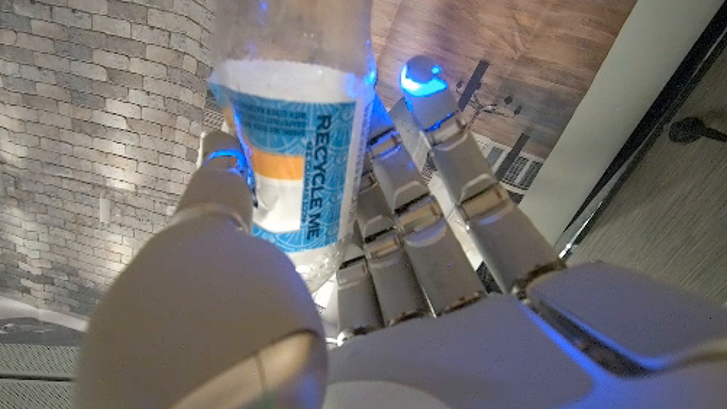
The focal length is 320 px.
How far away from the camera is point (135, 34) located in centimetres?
39.9

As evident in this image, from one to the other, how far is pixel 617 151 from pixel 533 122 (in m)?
1.219

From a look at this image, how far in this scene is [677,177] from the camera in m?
1.315

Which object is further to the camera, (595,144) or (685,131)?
(595,144)

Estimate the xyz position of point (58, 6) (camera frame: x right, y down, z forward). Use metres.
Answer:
(-0.361, -0.214, 0.362)

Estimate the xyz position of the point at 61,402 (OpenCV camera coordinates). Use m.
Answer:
(-1.119, 0.671, 1.011)

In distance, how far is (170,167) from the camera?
1.559ft

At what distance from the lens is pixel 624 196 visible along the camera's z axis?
4.830 ft

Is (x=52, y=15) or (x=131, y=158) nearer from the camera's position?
(x=52, y=15)

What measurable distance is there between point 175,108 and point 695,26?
1774mm

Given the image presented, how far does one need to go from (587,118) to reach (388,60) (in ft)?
4.241

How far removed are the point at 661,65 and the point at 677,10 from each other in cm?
16.2

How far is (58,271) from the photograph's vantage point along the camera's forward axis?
1.593 feet

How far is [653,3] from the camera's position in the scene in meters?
1.317

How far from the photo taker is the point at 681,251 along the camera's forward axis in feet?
4.213

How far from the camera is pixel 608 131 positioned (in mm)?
1483

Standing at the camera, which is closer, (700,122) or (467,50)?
(467,50)
